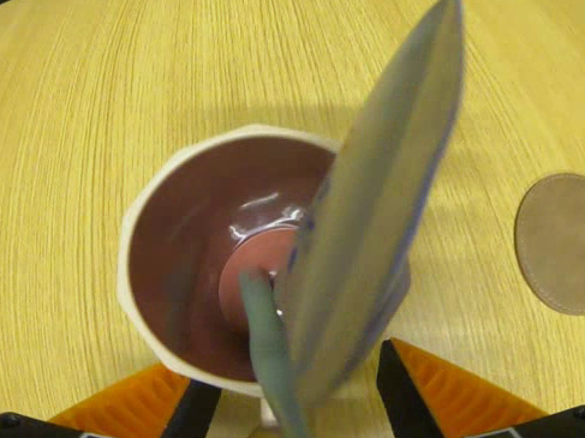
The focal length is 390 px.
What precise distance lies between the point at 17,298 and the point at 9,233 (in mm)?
49

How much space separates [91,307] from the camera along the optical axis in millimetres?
184

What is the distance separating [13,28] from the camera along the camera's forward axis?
0.27 meters

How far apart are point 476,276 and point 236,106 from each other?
0.18 m

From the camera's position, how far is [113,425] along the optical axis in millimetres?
88

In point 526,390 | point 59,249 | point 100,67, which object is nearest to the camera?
point 526,390

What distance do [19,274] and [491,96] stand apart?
324mm

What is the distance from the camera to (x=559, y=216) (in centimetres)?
18.6

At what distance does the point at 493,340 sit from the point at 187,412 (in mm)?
150

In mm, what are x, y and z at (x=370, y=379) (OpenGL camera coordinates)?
(37, -89, -168)

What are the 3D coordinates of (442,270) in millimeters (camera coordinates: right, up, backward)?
(76, -31, -183)

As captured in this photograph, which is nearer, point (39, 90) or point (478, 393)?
point (478, 393)

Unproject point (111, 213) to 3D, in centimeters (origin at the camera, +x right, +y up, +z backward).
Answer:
(-10.3, 0.3, -20.1)

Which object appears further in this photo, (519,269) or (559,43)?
(559,43)

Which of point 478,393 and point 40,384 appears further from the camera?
point 40,384

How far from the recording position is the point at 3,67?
0.25m

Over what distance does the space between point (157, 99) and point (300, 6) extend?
0.448 feet

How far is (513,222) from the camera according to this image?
0.19m

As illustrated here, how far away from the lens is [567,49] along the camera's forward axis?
0.23m

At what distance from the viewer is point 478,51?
0.23 metres

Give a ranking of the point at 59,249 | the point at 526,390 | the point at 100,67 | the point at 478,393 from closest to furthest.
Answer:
1. the point at 478,393
2. the point at 526,390
3. the point at 59,249
4. the point at 100,67

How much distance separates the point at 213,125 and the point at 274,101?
0.133 feet

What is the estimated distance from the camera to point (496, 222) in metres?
0.19
